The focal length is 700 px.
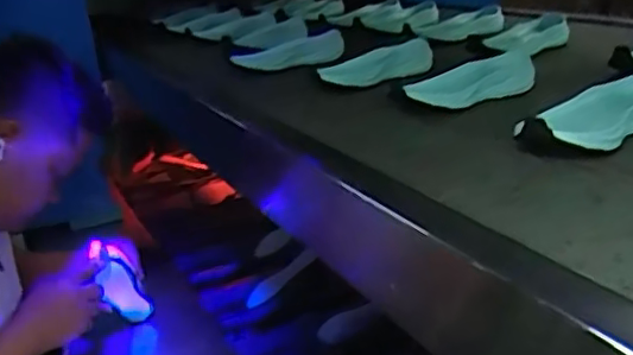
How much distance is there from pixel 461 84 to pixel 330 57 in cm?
36.9

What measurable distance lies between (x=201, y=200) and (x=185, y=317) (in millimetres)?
525

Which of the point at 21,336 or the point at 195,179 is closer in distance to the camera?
the point at 21,336

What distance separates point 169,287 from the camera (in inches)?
55.15

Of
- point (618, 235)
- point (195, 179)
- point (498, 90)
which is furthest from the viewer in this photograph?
point (195, 179)

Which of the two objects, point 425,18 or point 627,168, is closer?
point 627,168

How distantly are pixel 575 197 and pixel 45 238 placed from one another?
4.095 ft

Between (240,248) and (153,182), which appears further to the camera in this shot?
(153,182)

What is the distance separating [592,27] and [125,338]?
35.83 inches

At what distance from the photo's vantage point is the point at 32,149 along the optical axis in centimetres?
89.7

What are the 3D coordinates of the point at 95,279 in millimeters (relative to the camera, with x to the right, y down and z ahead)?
(-316, 146, 982)

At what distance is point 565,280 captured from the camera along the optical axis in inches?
15.87

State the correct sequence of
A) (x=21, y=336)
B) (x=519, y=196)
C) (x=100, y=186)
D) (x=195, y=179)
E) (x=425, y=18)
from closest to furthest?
(x=519, y=196)
(x=21, y=336)
(x=425, y=18)
(x=100, y=186)
(x=195, y=179)

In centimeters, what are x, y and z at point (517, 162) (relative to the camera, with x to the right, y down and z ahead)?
(17.2, -1.3, 60.6)

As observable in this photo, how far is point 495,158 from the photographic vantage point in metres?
0.617

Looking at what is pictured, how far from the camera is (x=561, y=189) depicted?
0.541m

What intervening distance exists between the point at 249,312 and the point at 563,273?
89.3cm

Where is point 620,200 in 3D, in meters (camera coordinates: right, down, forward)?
(0.223, 0.017, 0.520)

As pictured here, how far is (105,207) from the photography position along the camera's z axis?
4.997ft

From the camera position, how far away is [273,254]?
1426 mm

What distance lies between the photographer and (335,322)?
1171 mm

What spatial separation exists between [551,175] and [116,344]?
2.540ft

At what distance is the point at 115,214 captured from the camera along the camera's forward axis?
154.2 centimetres
